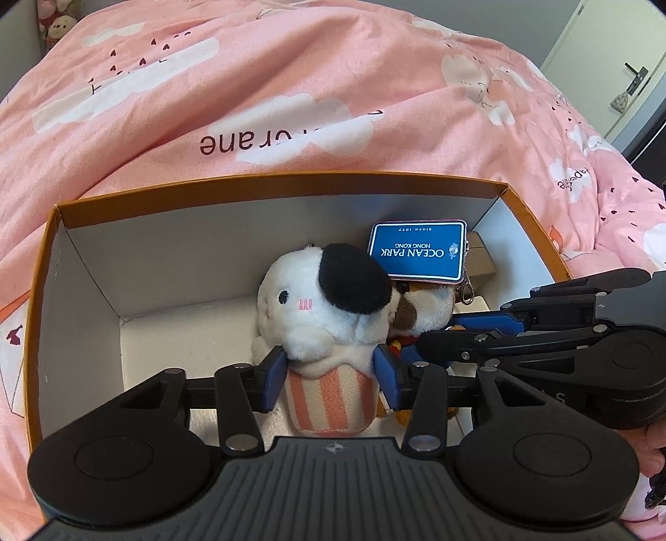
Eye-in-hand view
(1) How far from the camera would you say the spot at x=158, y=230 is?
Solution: Its depth is about 13.5 centimetres.
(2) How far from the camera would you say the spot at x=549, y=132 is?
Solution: Its depth is about 53.4 centimetres.
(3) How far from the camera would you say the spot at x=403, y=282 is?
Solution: Its depth is about 17.7 centimetres.
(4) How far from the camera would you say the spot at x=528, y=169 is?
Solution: Its depth is about 40.6 centimetres.
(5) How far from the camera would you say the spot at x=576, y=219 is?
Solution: Its depth is about 39.7 centimetres.
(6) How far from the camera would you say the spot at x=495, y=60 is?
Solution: Its depth is about 73.6 centimetres.
